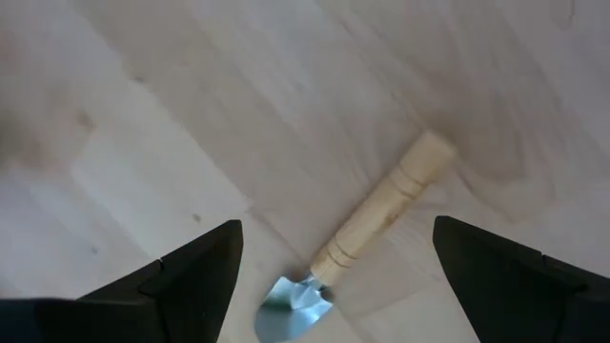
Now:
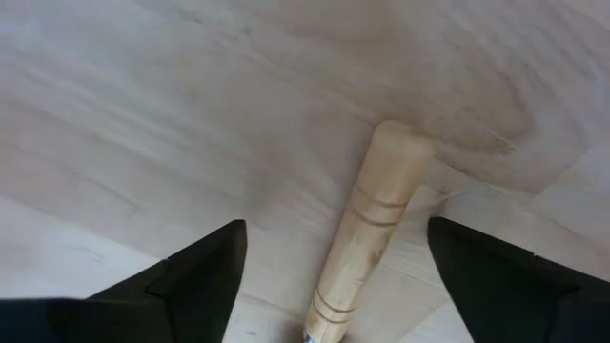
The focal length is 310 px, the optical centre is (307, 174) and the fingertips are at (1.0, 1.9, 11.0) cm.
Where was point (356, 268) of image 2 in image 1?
[374, 222]
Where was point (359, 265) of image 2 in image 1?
[377, 221]
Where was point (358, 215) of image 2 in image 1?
[392, 183]
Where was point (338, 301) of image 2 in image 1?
[348, 246]
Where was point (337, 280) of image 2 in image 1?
[357, 229]
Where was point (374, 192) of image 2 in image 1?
[409, 170]
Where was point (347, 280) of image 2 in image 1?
[363, 231]
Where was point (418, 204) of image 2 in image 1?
[431, 200]
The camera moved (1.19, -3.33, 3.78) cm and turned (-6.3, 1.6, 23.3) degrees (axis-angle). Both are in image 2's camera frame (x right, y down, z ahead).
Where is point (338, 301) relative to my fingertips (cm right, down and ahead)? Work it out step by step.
Match in image 1: (348, 246)
Lens distortion: small
Corrected for the turn = (348, 246) rotated by (6.3, -1.6, -23.3) degrees = (357, 192)
Parallax in y = 192 - 301 = -109 px
Pixels from centre = 192 - 174 = 18 px
Depth = (focal length × move down - pixels from centre × move ahead) / parallax = (310 × (-3.33) - 18 × 3.78) / (-109) = (-1032.3 - 68.04) / (-109) = -1100.34 / (-109) = 10.1 cm
Right of the camera = (x - centre x) × depth / focal length = (338 - 307) × 10.1 / 310 = 1.0 cm
Down from the camera = (y - centre y) × depth / focal length = (301 - 174) × 10.1 / 310 = 4.1 cm
Offset = (right, down, depth) - fingertips = (1.0, 4.1, 10.1) - (1.0, 1.9, 11.0) = (0.0, 2.2, -0.9) cm
Between the fingers? no
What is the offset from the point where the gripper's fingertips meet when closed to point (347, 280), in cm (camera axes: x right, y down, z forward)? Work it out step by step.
Match in image 1: (363, 231)
Lens distortion: small
Corrected for the turn = (363, 231) rotated by (6.3, -1.6, -23.3) degrees = (365, 173)
Parallax in y = 173 - 280 = -107 px
Pixels from centre = 173 - 174 = -1 px
Depth = (focal length × move down - pixels from centre × move ahead) / parallax = (310 × (-3.33) - (-1) × 3.78) / (-107) = (-1032.3 - (-3.78)) / (-107) = -1028.52 / (-107) = 9.6 cm
Right of the camera = (x - centre x) × depth / focal length = (347 - 307) × 9.6 / 310 = 1.2 cm
Down from the camera = (y - centre y) × depth / focal length = (280 - 174) × 9.6 / 310 = 3.3 cm
Offset = (right, down, depth) - fingertips = (1.2, 3.3, 9.6) - (1.0, 1.9, 11.0) = (0.2, 1.4, -1.4) cm
Between the fingers? yes
